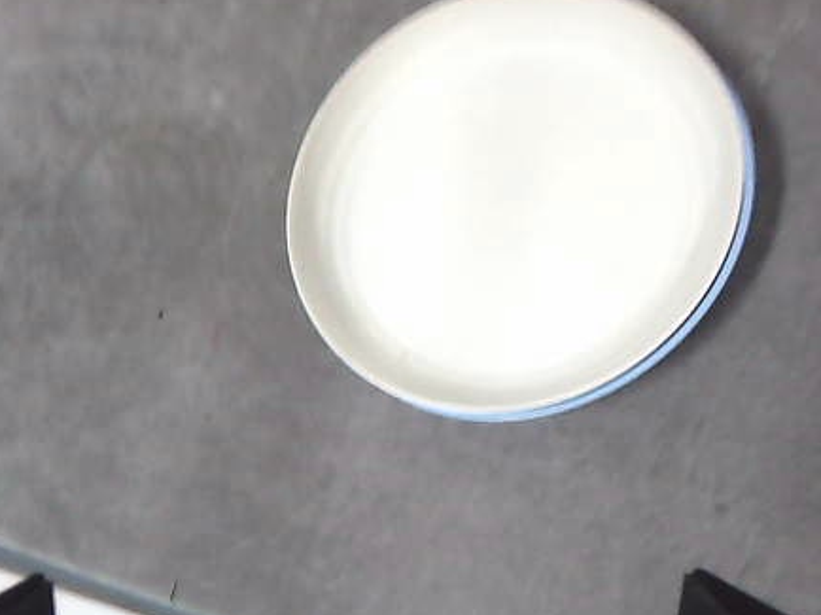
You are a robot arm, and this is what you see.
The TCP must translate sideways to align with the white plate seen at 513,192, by 69 mm to the right.
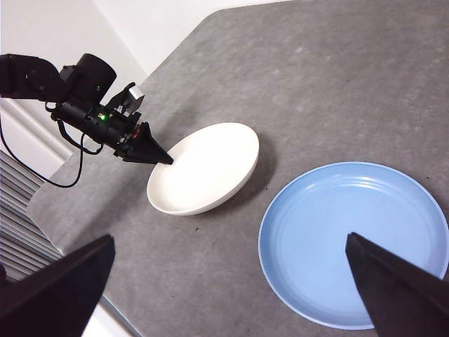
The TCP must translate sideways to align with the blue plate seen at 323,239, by 110 mm to the right.
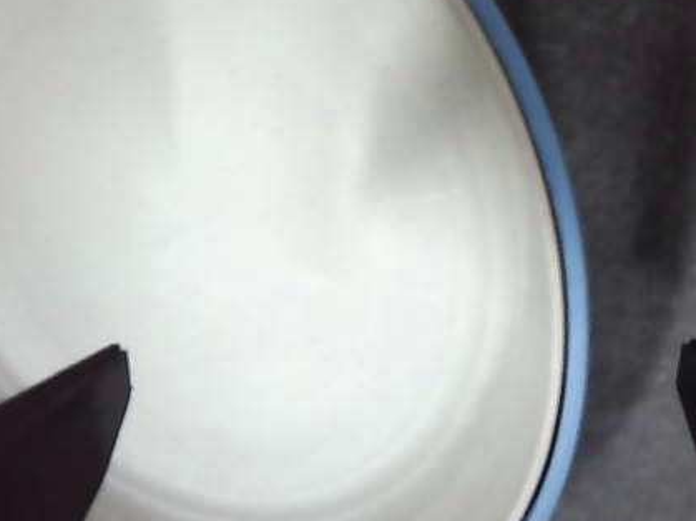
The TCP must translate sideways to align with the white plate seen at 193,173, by 52 mm to the left.
